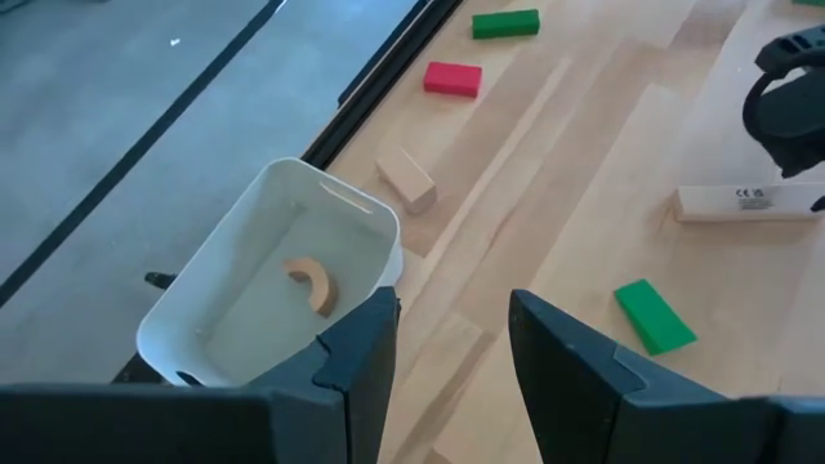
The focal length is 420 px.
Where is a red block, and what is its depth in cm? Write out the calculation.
Position in the image: (454, 79)
Edge pixels: (426, 75), (479, 82)
Apparent size = √((479 − 426)² + (82 − 75)²) = 53 px
Actual size ≈ 6.0 cm
Distance = focal length × actual size / apparent size = 420 × 6.0 / 53 = 47.5 cm
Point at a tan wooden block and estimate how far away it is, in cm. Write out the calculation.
Position in the image: (402, 173)
Edge pixels: (388, 154), (428, 207)
Apparent size = √((428 − 388)² + (207 − 154)²) = 66 px
Actual size ≈ 6.6 cm
Distance = focal length × actual size / apparent size = 420 × 6.6 / 66 = 42.0 cm
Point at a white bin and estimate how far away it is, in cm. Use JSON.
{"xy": [230, 321], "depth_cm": 39.6}
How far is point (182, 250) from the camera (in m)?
1.375
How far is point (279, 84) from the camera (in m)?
1.621
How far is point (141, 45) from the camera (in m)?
1.810
